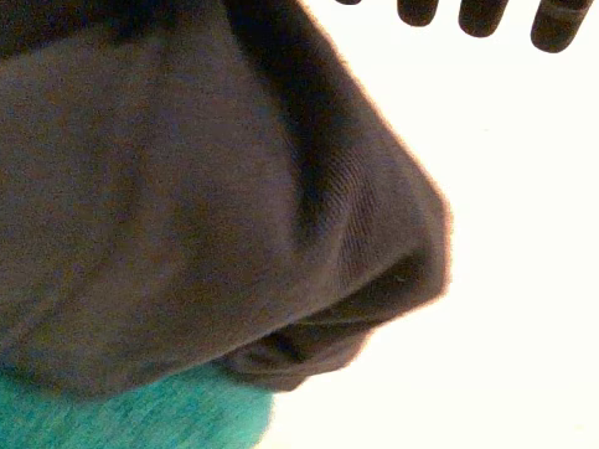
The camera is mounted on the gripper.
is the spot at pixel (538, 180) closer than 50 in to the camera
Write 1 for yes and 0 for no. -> 1
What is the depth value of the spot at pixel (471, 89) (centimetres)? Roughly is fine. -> 52
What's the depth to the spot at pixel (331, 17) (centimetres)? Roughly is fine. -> 54
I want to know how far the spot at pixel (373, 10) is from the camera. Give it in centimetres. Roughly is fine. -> 54
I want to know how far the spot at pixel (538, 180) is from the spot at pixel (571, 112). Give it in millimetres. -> 86
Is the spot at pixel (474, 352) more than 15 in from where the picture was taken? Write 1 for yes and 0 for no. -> 1
